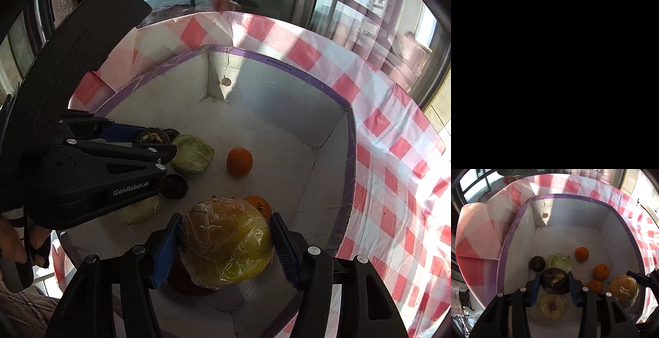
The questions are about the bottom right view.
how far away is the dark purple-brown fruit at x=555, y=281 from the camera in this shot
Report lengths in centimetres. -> 10.0
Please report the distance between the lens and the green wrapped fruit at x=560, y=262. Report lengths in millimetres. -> 182
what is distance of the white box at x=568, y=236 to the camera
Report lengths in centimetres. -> 25.0
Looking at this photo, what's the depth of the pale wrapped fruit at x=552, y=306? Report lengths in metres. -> 0.142
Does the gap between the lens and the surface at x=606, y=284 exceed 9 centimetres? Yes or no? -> Yes
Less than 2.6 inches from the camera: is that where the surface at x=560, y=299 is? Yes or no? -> No
